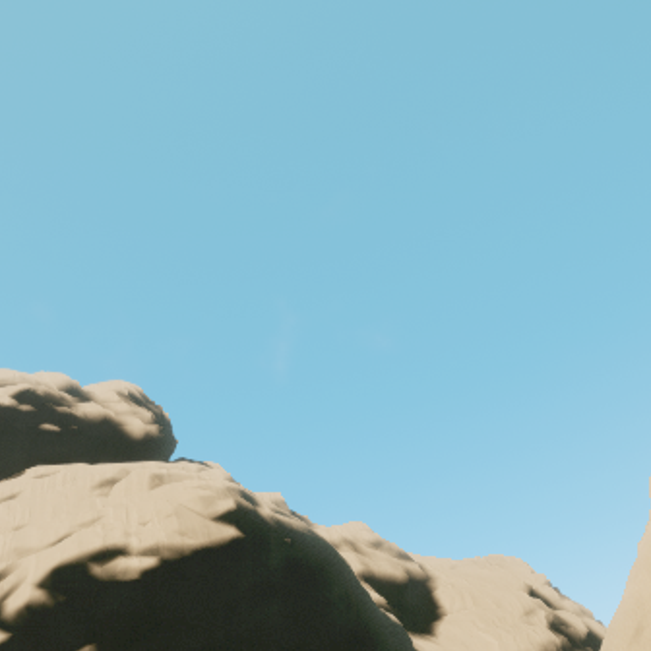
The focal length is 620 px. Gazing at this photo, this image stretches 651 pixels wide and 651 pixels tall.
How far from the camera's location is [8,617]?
32.6m

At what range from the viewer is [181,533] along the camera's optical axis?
129ft

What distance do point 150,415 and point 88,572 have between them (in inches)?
1538

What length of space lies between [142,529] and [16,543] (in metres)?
8.06

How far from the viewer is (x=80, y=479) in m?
47.0

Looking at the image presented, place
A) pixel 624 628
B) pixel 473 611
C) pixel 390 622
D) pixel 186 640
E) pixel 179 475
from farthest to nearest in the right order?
1. pixel 473 611
2. pixel 390 622
3. pixel 179 475
4. pixel 186 640
5. pixel 624 628

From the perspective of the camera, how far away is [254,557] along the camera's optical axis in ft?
142

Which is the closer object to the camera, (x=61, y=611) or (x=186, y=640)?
(x=61, y=611)

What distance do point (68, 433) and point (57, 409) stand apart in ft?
11.4

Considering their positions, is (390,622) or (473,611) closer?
(390,622)

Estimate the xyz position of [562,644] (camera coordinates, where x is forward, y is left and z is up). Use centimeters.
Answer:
(7263, -2824, -3876)

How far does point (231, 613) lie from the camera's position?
1565 inches

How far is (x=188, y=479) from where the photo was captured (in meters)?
47.7

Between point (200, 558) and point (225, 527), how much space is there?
11.9ft

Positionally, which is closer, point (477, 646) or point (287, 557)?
point (287, 557)

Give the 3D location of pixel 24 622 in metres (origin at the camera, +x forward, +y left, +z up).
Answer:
(32.52, 17.81, -17.58)

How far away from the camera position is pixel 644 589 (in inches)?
658

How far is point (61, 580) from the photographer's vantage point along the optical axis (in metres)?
34.3

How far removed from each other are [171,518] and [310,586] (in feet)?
42.2

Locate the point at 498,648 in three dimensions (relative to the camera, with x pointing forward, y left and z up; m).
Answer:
(67.92, -19.52, -37.08)

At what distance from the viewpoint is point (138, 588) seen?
116 feet

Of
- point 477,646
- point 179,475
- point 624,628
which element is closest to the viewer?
point 624,628

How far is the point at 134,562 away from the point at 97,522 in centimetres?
593
